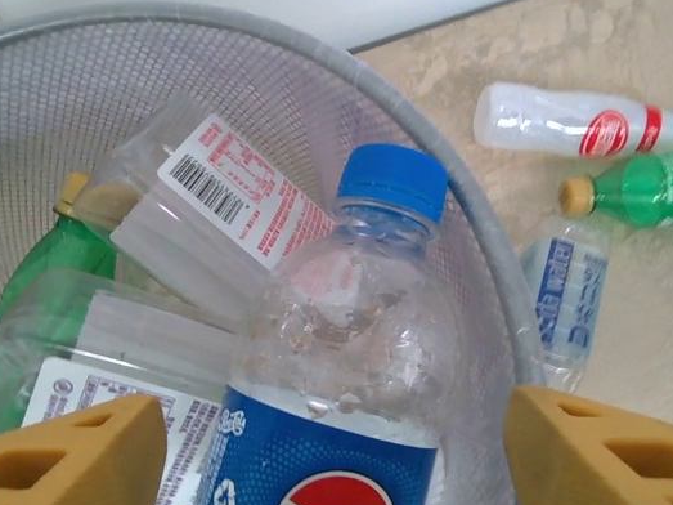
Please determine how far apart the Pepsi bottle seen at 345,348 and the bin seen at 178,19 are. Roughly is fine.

~13 centimeters

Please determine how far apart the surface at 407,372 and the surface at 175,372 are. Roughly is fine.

~7 centimeters

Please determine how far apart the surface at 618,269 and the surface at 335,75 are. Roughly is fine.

~35 centimeters

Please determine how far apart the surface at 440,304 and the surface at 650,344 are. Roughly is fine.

~33 centimeters

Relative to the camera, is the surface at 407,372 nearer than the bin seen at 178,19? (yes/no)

yes

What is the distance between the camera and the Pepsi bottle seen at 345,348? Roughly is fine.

~13 centimeters

